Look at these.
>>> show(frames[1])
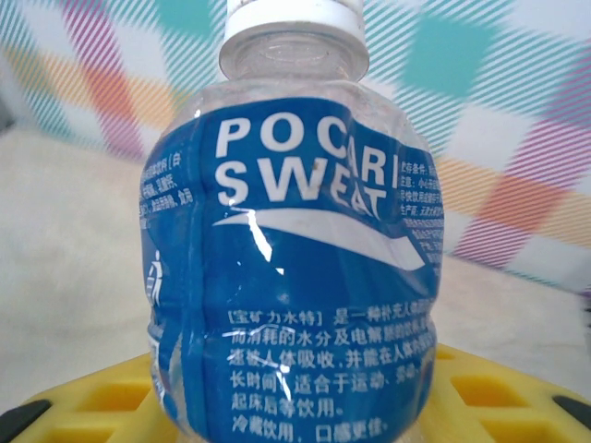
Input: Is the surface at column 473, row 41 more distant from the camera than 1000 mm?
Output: no
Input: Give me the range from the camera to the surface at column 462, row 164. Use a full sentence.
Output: As far as I can tell, the surface at column 462, row 164 is 513 mm from the camera.
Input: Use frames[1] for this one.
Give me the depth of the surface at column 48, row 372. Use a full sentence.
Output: Along the camera's viewing axis, the surface at column 48, row 372 is 436 mm out.
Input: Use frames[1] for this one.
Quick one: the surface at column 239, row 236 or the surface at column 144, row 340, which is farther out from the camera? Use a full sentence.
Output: Given the surface at column 144, row 340 and the surface at column 239, row 236, the farther one from the lens is the surface at column 144, row 340.
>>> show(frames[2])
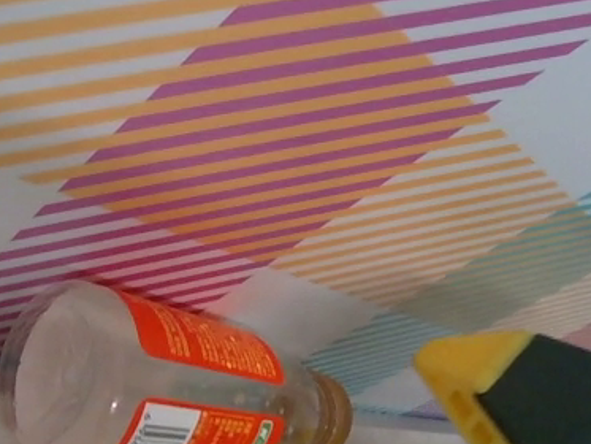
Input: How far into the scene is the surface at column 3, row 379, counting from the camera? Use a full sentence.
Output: The camera sees the surface at column 3, row 379 at a depth of 184 mm.
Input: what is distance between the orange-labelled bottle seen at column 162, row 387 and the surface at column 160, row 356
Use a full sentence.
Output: The distance separating the orange-labelled bottle seen at column 162, row 387 and the surface at column 160, row 356 is roughly 9 mm.
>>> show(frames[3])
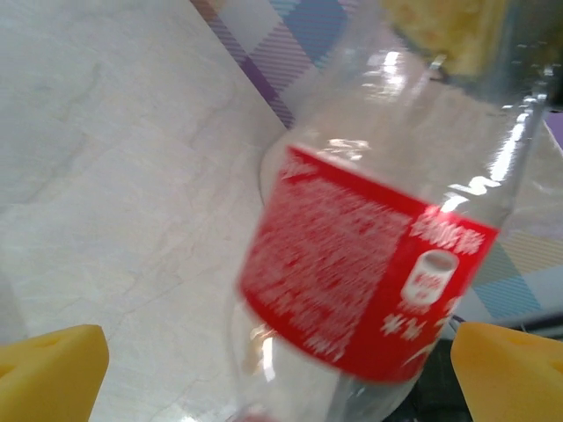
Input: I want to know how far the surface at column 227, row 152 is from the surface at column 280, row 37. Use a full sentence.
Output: A straight line from the surface at column 227, row 152 to the surface at column 280, row 37 would be 265 mm long.
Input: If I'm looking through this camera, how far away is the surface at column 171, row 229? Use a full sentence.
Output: The depth of the surface at column 171, row 229 is 348 mm.
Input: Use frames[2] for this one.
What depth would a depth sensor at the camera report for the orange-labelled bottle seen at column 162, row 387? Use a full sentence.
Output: The camera is separated from the orange-labelled bottle seen at column 162, row 387 by 172 mm.
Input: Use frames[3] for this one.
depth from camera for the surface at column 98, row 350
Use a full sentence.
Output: The surface at column 98, row 350 lies at roughly 89 mm from the camera.
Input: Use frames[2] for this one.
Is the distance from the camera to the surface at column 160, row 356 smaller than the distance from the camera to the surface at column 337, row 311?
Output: yes
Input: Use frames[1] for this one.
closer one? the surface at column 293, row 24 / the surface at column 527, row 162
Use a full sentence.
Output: Comparing the surface at column 293, row 24 and the surface at column 527, row 162, the smaller distance from the camera belongs to the surface at column 293, row 24.
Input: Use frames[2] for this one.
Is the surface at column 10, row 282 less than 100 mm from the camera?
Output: no
